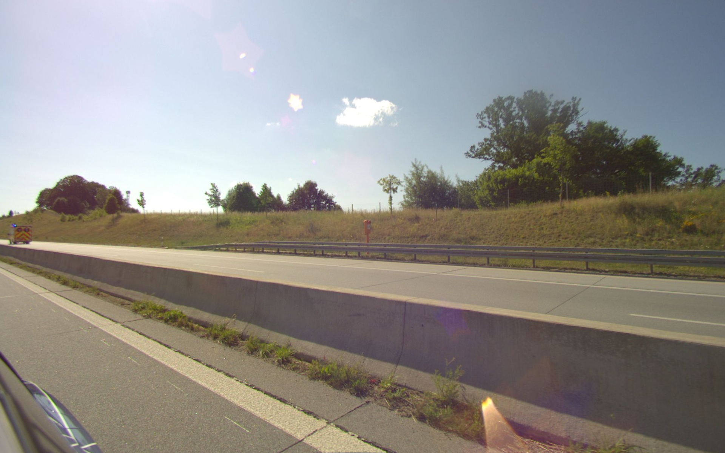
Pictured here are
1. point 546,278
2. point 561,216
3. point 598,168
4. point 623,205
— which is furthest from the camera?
point 598,168

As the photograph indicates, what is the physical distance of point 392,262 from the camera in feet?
66.6

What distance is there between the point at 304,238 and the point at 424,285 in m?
21.5

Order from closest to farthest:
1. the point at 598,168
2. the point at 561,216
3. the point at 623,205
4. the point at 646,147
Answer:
the point at 623,205 < the point at 561,216 < the point at 598,168 < the point at 646,147

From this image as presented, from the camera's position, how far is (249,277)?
13612 mm

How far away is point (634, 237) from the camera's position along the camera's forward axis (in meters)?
16.3

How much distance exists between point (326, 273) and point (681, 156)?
8015cm

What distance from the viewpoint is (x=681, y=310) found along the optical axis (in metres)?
7.39

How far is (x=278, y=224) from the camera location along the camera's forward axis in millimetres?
36100

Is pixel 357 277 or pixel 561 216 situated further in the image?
pixel 561 216

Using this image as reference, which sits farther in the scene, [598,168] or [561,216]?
[598,168]

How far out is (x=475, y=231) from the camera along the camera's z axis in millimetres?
22234

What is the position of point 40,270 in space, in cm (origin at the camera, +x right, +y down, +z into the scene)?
(-1228, 171, 1462)

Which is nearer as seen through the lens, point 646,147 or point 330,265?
point 330,265

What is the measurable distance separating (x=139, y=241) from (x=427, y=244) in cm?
4641

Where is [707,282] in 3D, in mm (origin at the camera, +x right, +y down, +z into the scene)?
(10125, 1624, 10893)

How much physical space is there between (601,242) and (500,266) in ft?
15.7

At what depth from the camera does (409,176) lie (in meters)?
58.6

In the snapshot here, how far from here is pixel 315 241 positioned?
1183 inches

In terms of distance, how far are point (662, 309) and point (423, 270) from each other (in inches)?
327

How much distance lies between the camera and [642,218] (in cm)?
1717

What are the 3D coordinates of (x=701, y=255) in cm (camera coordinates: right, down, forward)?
(1276, 111, 1397)

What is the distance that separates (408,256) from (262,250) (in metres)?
14.7
